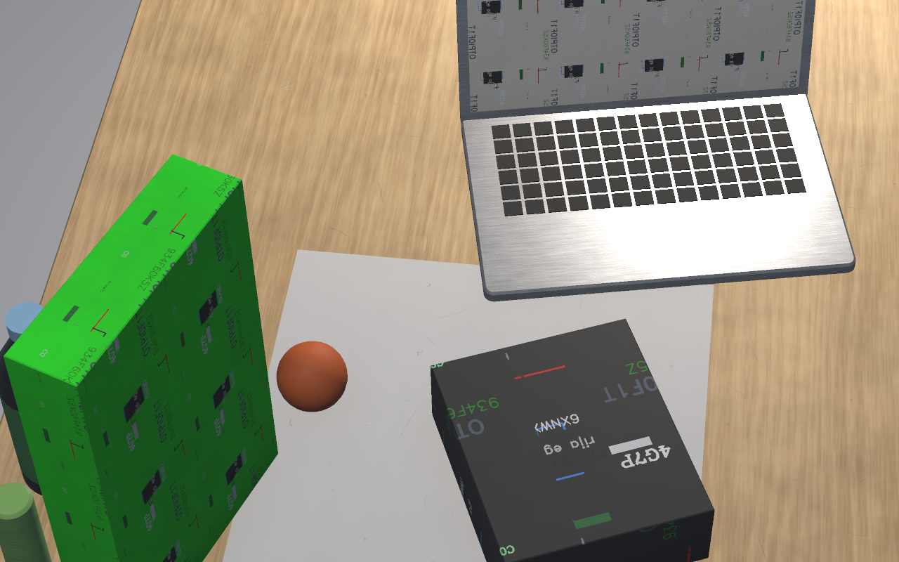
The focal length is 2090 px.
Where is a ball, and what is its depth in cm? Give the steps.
Location: (312, 376)
Opposite edges: (286, 401), (337, 351)
Span in the image = √((337 - 286)² + (401 - 351)²) = 71 px
Physical span ≈ 5.6 cm
Depth = focal length · physical span / span in the image = 2090 · 5.6 / 71 = 164.8 cm
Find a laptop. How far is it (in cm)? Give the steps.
Location: (643, 145)
Opposite edges: (464, 151), (815, 123)
Span in the image = √((815 - 464)² + (151 - 123)²) = 352 px
Physical span ≈ 31.5 cm
Depth = focal length · physical span / span in the image = 2090 · 31.5 / 352 = 187.0 cm
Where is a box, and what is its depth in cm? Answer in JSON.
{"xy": [151, 378], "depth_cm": 139.6}
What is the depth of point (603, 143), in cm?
185.7
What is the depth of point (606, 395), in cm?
160.6
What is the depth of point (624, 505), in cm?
153.7
